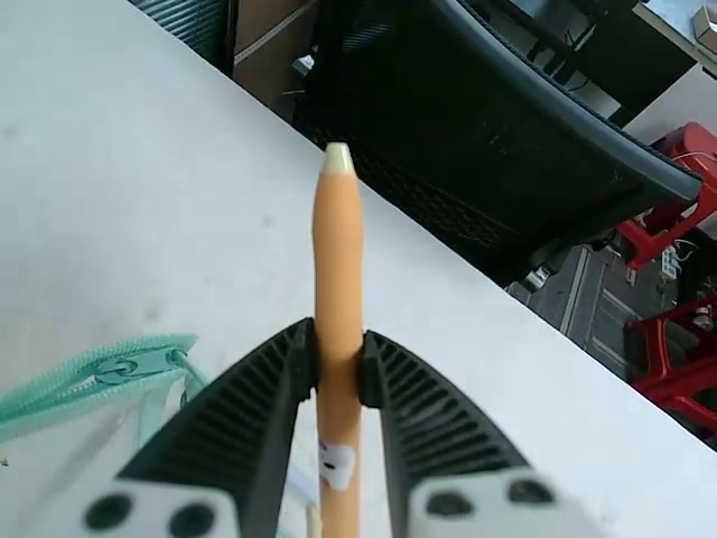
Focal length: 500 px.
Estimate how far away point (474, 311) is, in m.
0.517
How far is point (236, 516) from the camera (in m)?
0.075
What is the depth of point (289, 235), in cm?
47.7
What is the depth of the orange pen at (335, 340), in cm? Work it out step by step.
Actual size ≈ 1.2 cm
Edges: (317, 340), (362, 340)
Size in pixels = 362 − 317 = 45 px
Depth = focal length × actual size / size in pixels = 500 × 1.2 / 45 = 13.3 cm
